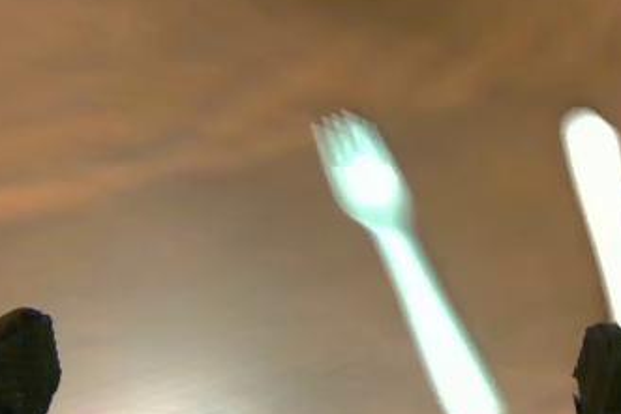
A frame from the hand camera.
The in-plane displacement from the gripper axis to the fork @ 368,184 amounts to 1.0 in to the right and 2.8 in down.
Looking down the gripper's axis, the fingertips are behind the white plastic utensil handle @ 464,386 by 5.7 in.
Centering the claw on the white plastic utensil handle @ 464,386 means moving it 2.9 in to the right and 6.2 in down.
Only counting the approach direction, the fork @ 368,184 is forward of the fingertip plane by 7.5 in.
